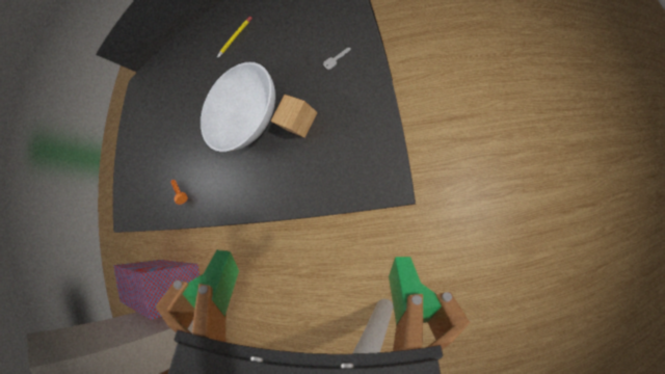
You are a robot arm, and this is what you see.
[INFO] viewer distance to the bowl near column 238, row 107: 40.7 cm
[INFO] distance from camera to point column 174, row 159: 47.5 cm
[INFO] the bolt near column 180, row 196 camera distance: 42.1 cm
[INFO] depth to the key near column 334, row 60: 35.0 cm
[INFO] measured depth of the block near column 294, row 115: 31.5 cm
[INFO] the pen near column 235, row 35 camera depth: 44.0 cm
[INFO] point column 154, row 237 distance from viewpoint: 187.3 cm
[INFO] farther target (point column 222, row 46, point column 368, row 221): point column 368, row 221
